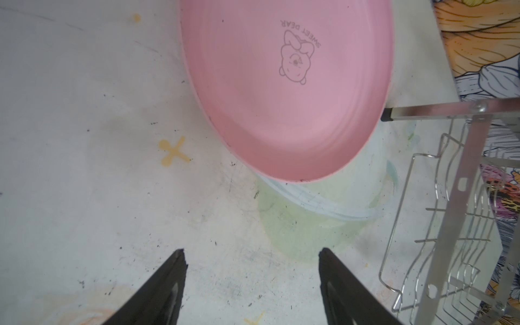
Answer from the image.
Query: Determine if the yellow cross at (x=165, y=146) sits right or left of the pink plate at (x=289, y=63) in the picture.
Result: left
Query: If someone slid the pink plate at (x=289, y=63) over to the yellow cross at (x=165, y=146), would it travel up or down in the frame?
Result: down
